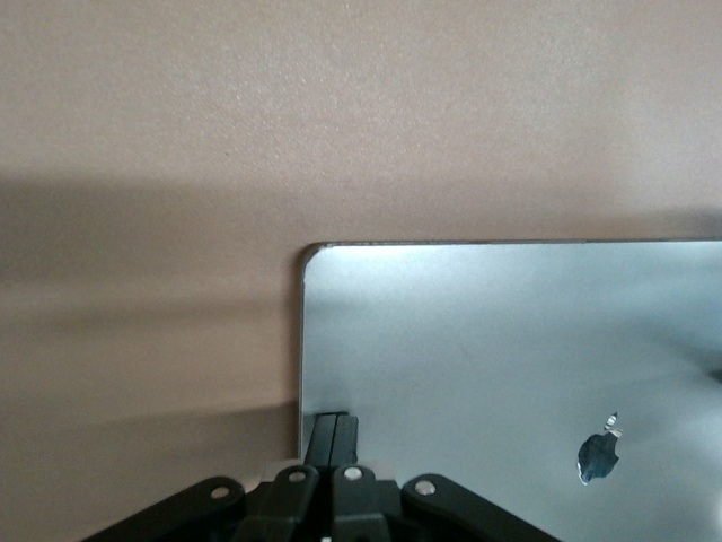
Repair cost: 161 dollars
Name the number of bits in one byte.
Eight bits
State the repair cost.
The repair cost is 161 dollars.
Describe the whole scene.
A flat silver device with rounded corners and a shiny apple logo is on a plain beige surface. A black gripper with visible screws reaches in from the bottom edge. Soft shadows fall across the left side of the surface.
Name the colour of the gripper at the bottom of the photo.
Black
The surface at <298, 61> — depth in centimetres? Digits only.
13
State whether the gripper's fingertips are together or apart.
The gripper's fingertips are together.
